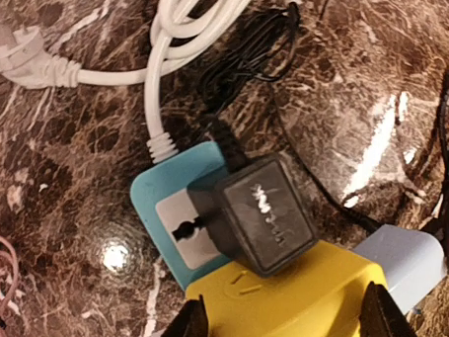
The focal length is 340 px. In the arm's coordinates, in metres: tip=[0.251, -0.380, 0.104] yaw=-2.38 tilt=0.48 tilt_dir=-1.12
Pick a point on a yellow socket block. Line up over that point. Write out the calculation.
Yellow socket block: pixel (282, 330)
Where the gripper would land: (267, 313)
Gap right in the image ≈ 0.002 m
Gap up in the image ≈ 0.001 m
Image right, in the arm's axes = (cos(yaw), sin(yaw)) = (cos(-2.38), sin(-2.38)) = (-0.724, -0.690)
Image up, in the arm's axes = (-sin(yaw), cos(yaw)) = (0.690, -0.724)
Move = gap right × image right + gap up × image up = 0.002 × (-0.724, -0.690) + 0.001 × (0.690, -0.724) = (-0.001, -0.002) m
Goal = tip + move = (0.251, -0.380) + (-0.001, -0.002) = (0.250, -0.382) m
Distance to move = √((-0.001)² + (-0.002)²) = 0.002 m
Lined up before moving (within 0.02 m)? 0.002 < 0.02, so yes
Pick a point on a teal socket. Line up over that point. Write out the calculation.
Teal socket: pixel (171, 226)
Where the gripper would land: (267, 313)
Gap right in the image ≈ -0.034 m
Gap up in the image ≈ 0.017 m
Image right, in the arm's axes = (cos(yaw), sin(yaw)) = (cos(-2.38), sin(-2.38)) = (-0.724, -0.690)
Image up, in the arm's axes = (-sin(yaw), cos(yaw)) = (0.690, -0.724)
Move = gap right × image right + gap up × image up = -0.034 × (-0.724, -0.690) + 0.017 × (0.690, -0.724) = (0.036, 0.011) m
Goal = tip + move = (0.251, -0.380) + (0.036, 0.011) = (0.287, -0.369) m
Distance to move = √(0.036² + 0.011²) = 0.038 m
Lined up before moving (within 0.02 m)? 0.038 ≥ 0.02, so no
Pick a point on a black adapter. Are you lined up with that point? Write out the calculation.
Black adapter: pixel (262, 215)
Where the gripper would land: (267, 313)
Gap right in the image ≈ 0.001 m
Gap up in the image ≈ 0.030 m
Image right, in the arm's axes = (cos(yaw), sin(yaw)) = (cos(-2.38), sin(-2.38)) = (-0.724, -0.690)
Image up, in the arm's axes = (-sin(yaw), cos(yaw)) = (0.690, -0.724)
Move = gap right × image right + gap up × image up = 0.001 × (-0.724, -0.690) + 0.030 × (0.690, -0.724) = (0.020, -0.022) m
Goal = tip + move = (0.251, -0.380) + (0.020, -0.022) = (0.271, -0.402) m
Distance to move = √(0.020² + (-0.022)²) = 0.030 m
Lined up (within 0.02 m)? 0.030 ≥ 0.02, so no
